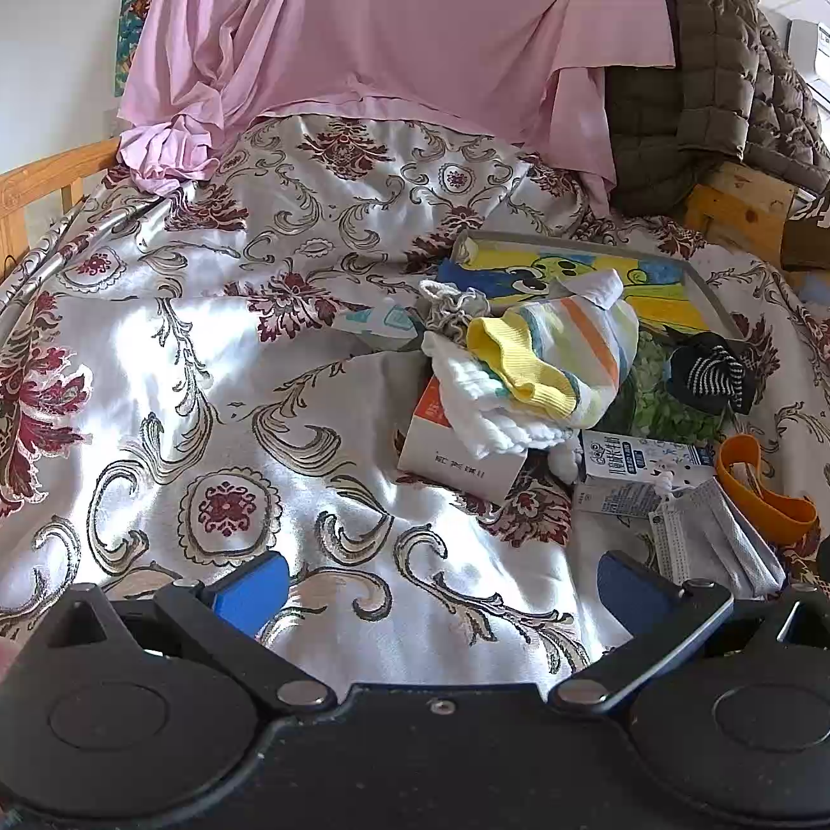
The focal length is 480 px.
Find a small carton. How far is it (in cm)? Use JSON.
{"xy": [432, 453], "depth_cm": 30.7}
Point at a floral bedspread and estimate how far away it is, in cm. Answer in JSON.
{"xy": [156, 407], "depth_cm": 28.3}
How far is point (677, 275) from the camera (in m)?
0.636
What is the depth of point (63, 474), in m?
0.197
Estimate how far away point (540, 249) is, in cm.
67.1
